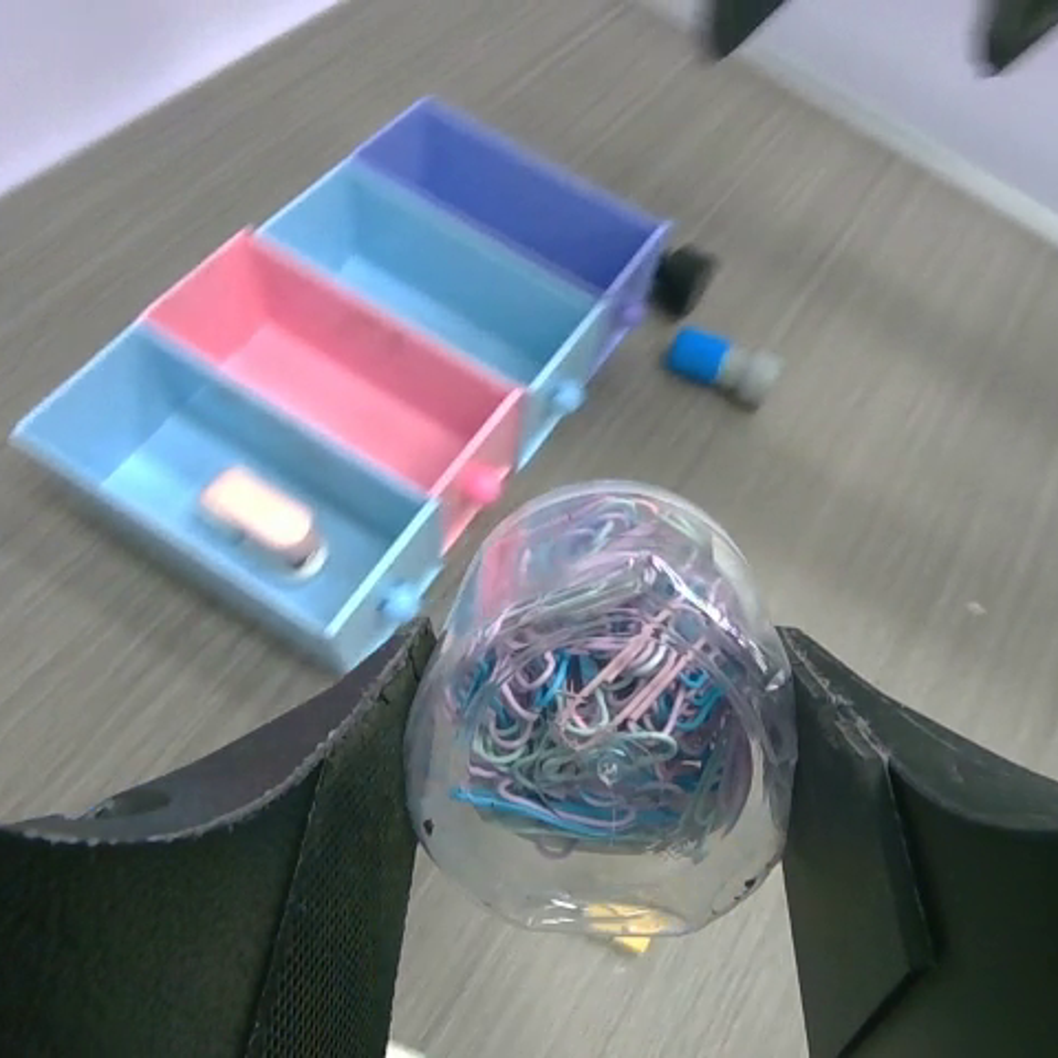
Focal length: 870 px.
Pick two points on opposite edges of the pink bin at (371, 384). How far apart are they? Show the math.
True size ≈ 18.2 cm
Opposite edges: (208, 260), (502, 485)
Size in the image = √((502 − 208)² + (485 − 260)²) = 370 px
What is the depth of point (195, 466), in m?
0.44
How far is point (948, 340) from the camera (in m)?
0.61
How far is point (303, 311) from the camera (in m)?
0.46
